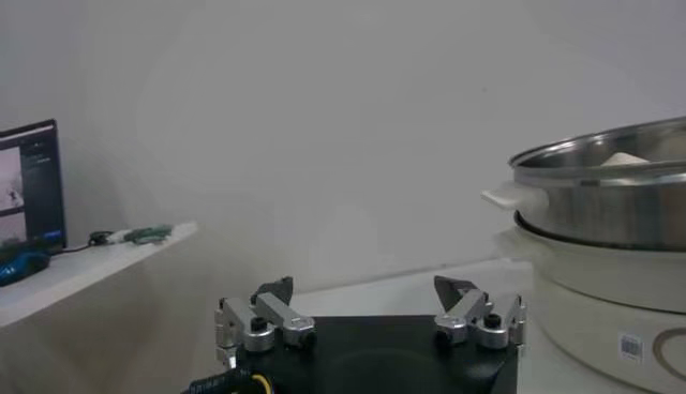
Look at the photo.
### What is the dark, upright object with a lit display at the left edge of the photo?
A computer screen

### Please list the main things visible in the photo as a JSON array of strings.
["robot gripper", "white steamer with a metal upper tier", "computer screen", "white shelf", "blue and black object", "small green object", "black cable", "white table surface", "plain wall"]

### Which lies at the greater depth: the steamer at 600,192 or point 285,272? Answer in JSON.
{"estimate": "point 285,272"}

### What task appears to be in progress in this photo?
The open gripper is near a cooking appliance, but no specific task is evident.

